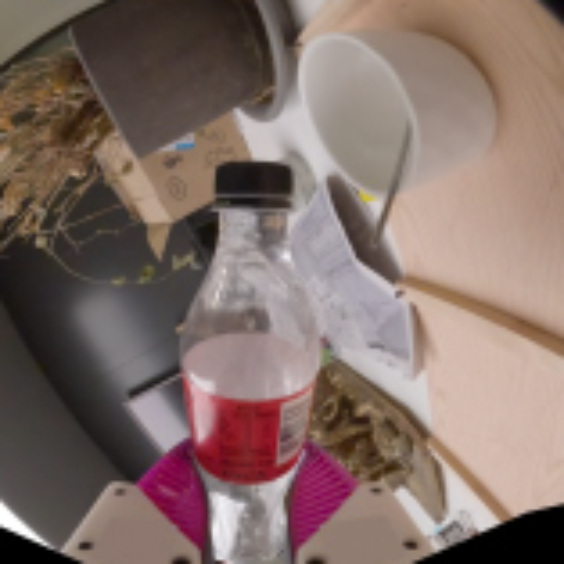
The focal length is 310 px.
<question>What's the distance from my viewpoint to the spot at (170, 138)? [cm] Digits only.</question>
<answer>31.1</answer>
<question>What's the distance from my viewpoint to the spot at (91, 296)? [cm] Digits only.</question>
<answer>213.0</answer>
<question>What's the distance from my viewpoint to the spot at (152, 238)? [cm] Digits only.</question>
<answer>69.7</answer>
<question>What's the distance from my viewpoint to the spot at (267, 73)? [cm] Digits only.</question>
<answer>29.5</answer>
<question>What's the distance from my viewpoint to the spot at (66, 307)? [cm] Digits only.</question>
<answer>208.1</answer>
